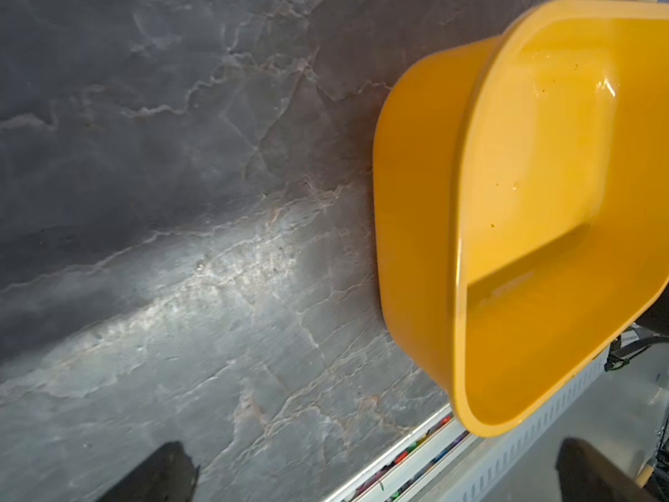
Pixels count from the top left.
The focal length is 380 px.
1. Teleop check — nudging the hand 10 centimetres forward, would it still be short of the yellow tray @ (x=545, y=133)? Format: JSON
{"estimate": true}
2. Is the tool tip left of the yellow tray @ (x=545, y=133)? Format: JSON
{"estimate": true}
